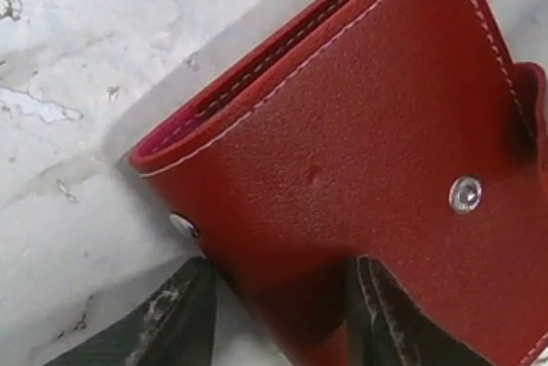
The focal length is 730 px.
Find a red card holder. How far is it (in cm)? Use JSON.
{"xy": [363, 144], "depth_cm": 14.8}
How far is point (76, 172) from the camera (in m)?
0.14
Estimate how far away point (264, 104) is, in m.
0.14
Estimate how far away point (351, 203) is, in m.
0.15
